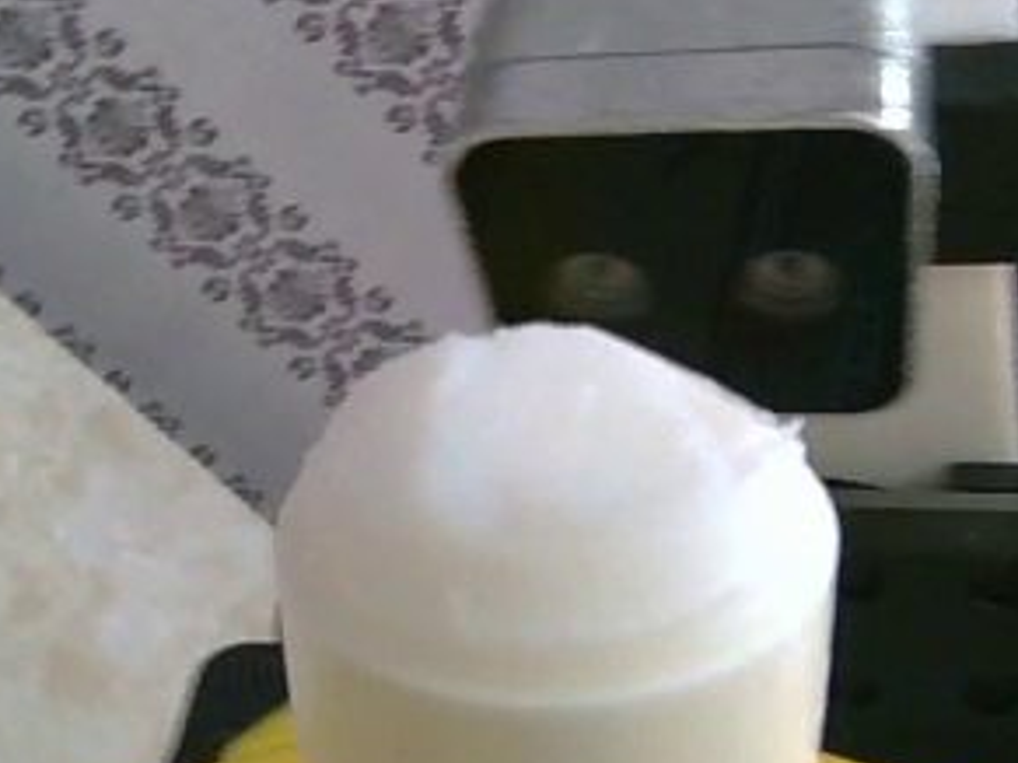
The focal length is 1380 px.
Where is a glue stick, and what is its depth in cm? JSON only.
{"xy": [557, 554], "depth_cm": 5.0}
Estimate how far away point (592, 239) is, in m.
0.130
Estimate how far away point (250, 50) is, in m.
0.650
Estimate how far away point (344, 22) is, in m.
0.644
